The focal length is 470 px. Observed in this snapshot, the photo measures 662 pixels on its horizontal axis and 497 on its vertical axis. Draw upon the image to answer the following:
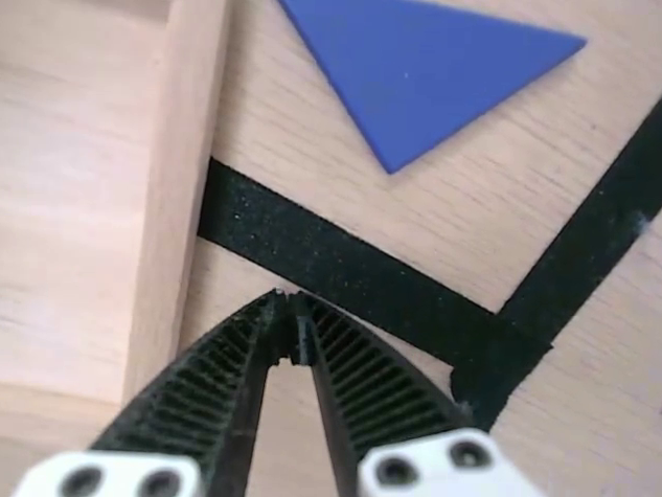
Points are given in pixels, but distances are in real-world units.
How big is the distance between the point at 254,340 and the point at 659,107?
10.6 cm

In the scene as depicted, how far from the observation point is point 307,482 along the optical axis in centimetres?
14.5

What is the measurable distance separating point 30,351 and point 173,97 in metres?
0.08

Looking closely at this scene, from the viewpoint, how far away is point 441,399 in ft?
0.29

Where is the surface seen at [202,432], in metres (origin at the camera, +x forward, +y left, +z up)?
(0.083, 0.022, -0.032)

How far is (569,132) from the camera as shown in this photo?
11.0 cm

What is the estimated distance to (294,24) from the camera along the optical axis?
0.311 feet

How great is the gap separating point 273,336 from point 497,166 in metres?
0.07

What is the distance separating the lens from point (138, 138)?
0.346ft

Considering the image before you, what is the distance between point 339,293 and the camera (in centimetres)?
12.2

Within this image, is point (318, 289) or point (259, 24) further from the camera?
point (318, 289)

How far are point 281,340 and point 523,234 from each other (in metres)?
0.07

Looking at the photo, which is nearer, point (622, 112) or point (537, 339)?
point (622, 112)

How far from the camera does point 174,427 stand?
0.08m

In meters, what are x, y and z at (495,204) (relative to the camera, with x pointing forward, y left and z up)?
(0.116, -0.040, 0.011)

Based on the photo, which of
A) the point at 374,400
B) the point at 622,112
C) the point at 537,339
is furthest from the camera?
the point at 537,339

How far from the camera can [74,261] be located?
0.12 metres

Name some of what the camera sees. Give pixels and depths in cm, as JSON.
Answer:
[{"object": "tray", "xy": [182, 155], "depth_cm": 10.3}]
